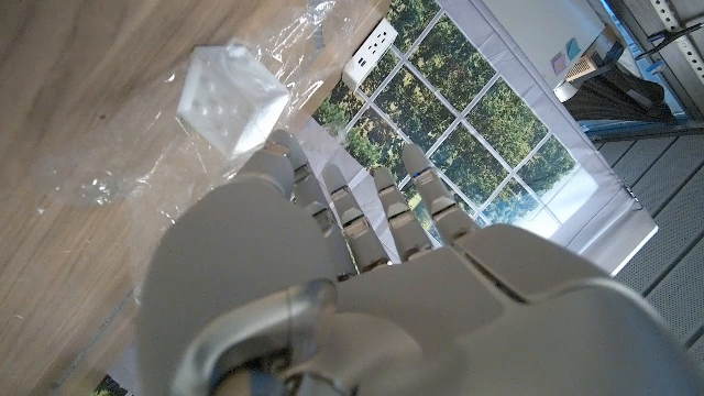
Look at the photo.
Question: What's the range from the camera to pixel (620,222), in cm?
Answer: 67.7 centimeters

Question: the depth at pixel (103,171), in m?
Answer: 0.169 meters

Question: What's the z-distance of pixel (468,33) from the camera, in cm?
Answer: 59.8 centimeters

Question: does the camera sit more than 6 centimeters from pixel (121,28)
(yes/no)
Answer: yes

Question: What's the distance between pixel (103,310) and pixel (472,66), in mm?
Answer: 841 millimeters

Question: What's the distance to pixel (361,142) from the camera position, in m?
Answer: 0.640 meters

